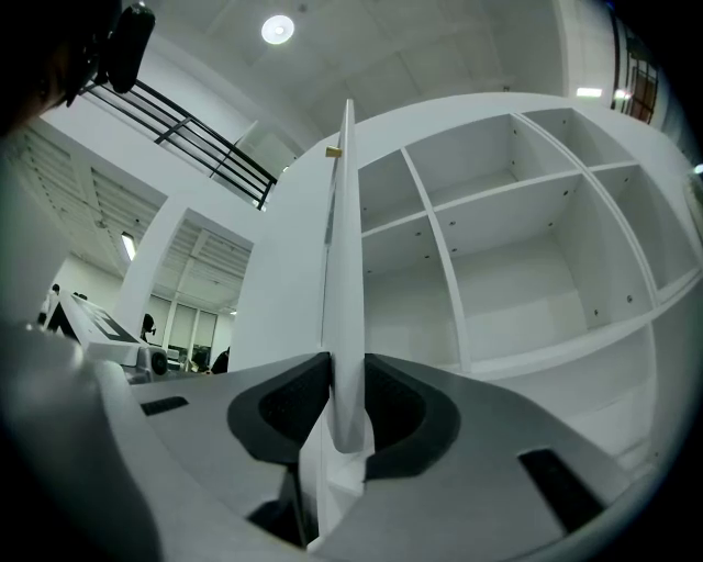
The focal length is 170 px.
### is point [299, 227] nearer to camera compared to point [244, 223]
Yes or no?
Yes

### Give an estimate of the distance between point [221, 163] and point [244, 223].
0.97 meters

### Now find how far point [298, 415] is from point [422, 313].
0.49 meters

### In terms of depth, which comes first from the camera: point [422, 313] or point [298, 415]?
Point [298, 415]

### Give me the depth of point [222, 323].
5.07 meters

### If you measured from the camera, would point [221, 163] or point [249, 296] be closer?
Point [249, 296]

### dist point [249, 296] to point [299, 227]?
0.71 meters

